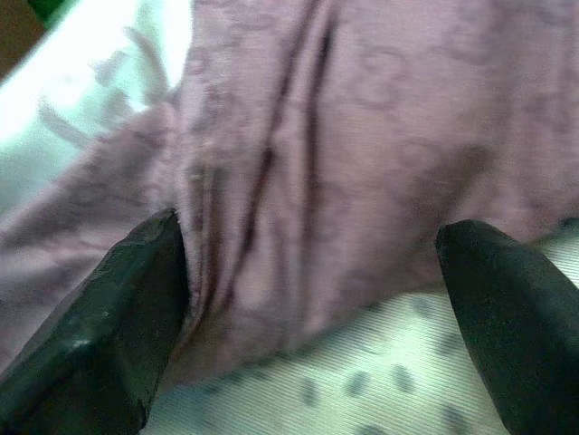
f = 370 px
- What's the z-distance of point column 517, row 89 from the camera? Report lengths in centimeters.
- 9.8 centimeters or so.
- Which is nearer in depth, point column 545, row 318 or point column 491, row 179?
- Point column 545, row 318 is the nearer one.
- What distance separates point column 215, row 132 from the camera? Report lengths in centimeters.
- Roughly 8.8 centimeters.
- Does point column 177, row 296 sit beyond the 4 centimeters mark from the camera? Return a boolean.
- true
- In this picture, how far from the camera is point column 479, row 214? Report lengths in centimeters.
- It's roughly 9.7 centimeters from the lens.
